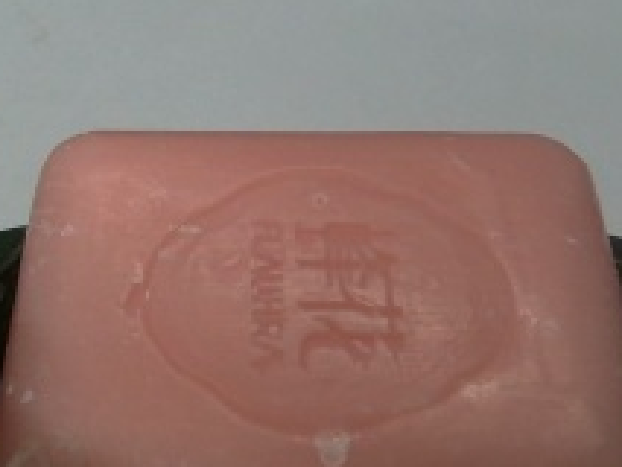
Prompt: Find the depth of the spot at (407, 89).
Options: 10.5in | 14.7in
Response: 10.5in

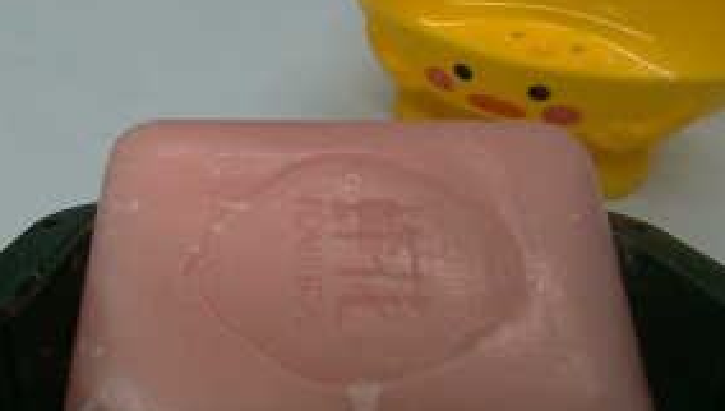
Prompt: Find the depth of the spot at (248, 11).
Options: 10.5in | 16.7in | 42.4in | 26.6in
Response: 10.5in

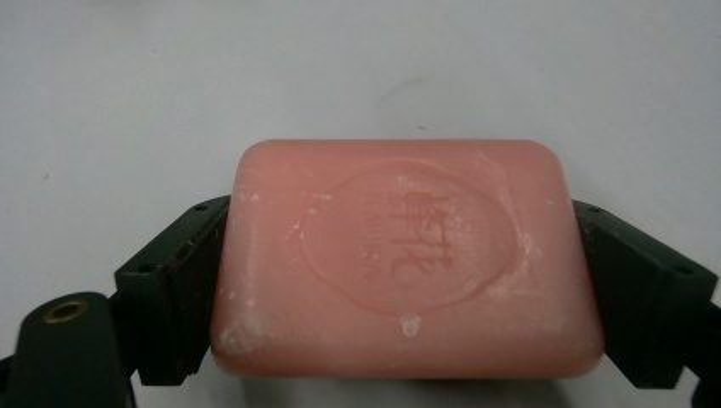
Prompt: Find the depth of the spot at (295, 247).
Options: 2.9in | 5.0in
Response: 2.9in

